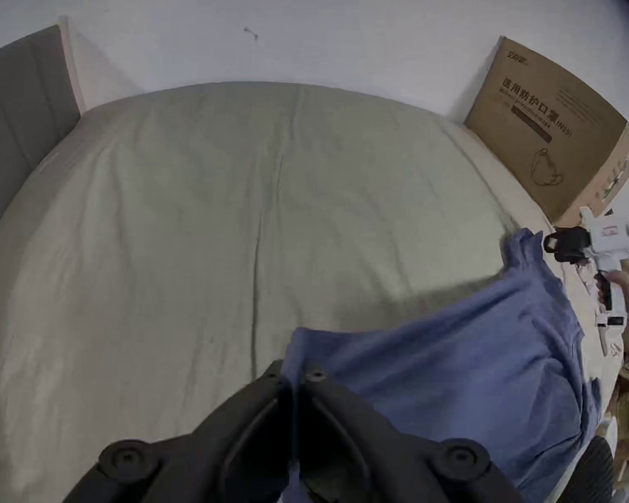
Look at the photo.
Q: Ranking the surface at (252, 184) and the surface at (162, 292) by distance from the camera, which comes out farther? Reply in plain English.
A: Seen from the camera, of the surface at (252, 184) and the surface at (162, 292) the further one is the surface at (252, 184).
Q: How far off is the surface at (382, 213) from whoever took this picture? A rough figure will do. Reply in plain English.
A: The surface at (382, 213) lies at roughly 13 inches from the camera.
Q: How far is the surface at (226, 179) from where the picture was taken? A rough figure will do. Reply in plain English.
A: In camera coordinates, the surface at (226, 179) has a depth of 12 inches.
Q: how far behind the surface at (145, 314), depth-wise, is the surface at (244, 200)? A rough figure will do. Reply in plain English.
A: The distance from the camera to the surface at (244, 200) exceeds that to the surface at (145, 314) by 4 inches.
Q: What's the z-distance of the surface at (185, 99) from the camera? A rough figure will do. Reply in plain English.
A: Along the camera's viewing axis, the surface at (185, 99) is 19 inches out.
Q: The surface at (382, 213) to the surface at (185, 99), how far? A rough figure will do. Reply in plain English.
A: From the surface at (382, 213) to the surface at (185, 99) it is 23 inches.
